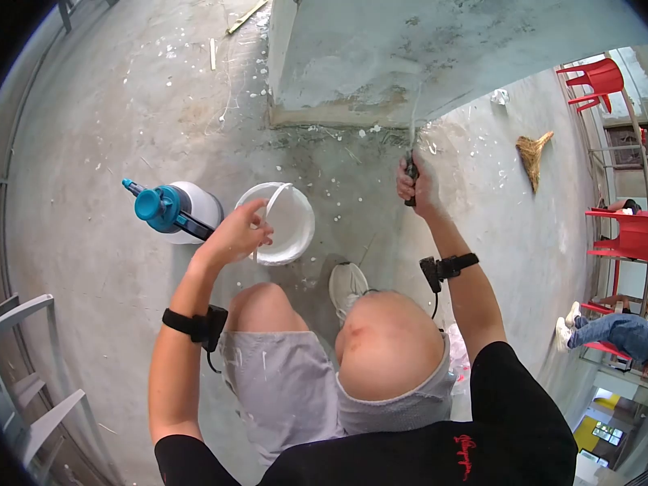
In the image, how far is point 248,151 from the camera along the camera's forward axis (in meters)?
0.634

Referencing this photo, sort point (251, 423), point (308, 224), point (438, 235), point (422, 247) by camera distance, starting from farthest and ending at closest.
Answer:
point (422, 247) → point (308, 224) → point (438, 235) → point (251, 423)

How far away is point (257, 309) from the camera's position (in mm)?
370

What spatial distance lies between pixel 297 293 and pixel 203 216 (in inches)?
13.24

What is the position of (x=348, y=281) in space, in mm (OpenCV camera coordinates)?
(65, 103, 662)

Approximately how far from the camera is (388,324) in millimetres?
218

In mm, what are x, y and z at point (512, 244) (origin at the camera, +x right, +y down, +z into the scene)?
(887, -7, 934)

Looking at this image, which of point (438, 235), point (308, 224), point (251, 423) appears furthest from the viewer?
point (308, 224)

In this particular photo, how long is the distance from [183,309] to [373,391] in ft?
0.801

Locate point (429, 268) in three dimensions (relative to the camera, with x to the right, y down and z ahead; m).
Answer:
(0.201, 0.047, 0.446)

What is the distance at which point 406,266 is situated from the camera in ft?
2.461

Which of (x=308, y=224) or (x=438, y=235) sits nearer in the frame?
(x=438, y=235)

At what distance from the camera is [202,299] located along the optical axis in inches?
11.39

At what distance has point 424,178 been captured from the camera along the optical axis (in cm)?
40.2

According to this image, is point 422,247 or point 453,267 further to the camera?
point 422,247

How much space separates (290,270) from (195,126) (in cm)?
50.5

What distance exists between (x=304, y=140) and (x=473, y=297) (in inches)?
23.01

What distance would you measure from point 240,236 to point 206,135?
1.468ft

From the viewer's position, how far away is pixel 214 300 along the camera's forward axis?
0.614m

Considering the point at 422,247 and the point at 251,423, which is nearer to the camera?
the point at 251,423

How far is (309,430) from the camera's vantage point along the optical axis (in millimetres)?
329

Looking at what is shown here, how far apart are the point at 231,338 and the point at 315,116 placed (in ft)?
1.899

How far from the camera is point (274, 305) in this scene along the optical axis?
0.381 meters
